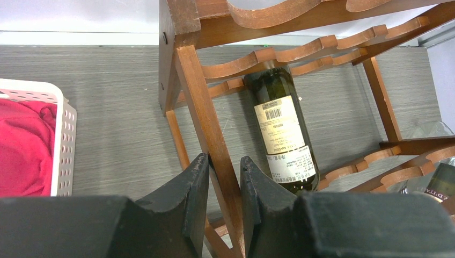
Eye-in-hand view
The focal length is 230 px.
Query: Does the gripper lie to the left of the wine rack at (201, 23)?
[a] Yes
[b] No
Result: [b]
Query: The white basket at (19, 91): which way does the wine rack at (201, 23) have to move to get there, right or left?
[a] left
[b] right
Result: [a]
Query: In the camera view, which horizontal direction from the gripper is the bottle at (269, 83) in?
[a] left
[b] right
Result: [b]
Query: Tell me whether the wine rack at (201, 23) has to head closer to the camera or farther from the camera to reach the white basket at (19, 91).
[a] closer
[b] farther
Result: [b]
